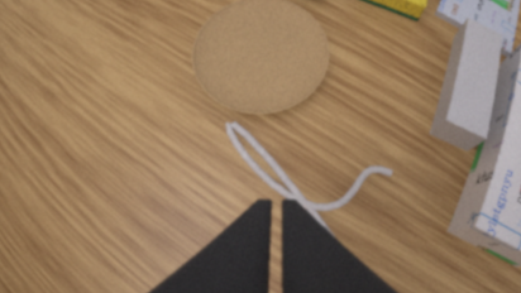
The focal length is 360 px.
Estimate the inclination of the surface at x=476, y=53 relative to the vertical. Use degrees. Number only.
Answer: 90
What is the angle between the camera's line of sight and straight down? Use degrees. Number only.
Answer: 17
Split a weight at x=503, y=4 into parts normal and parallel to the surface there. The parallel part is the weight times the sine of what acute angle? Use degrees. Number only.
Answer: 0
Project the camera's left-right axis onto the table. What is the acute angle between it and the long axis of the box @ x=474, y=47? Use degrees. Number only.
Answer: 64
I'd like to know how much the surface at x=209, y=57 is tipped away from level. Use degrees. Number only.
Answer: 13
